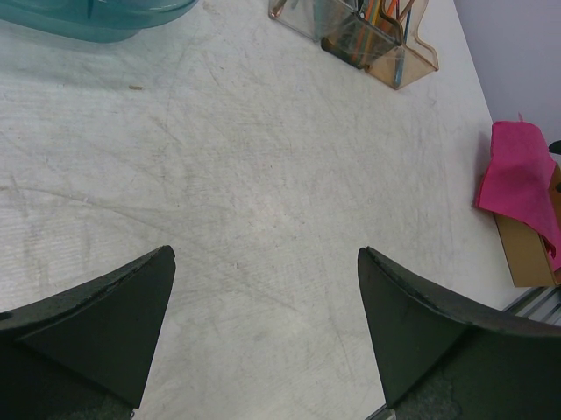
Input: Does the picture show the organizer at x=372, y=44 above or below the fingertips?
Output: In the picture, the organizer at x=372, y=44 is above the fingertips.
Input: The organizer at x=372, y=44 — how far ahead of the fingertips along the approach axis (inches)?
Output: Approx. 13.7 inches.
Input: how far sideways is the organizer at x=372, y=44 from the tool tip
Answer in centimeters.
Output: 11.5 centimeters right, more or less.
